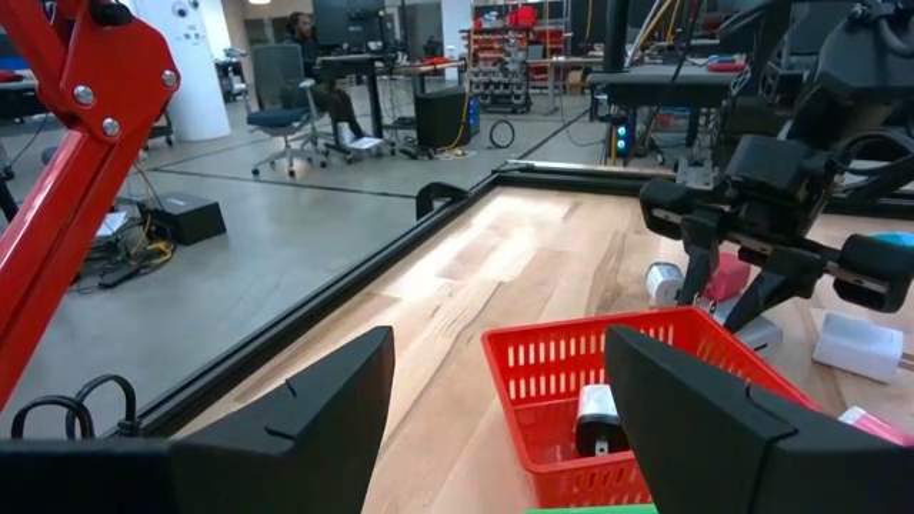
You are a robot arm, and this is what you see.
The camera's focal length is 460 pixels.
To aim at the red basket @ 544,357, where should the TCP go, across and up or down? 45 millimetres to the right and 109 millimetres down to line up with the red basket @ 544,357.
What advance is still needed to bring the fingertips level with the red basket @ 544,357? I'd say 171 millimetres.
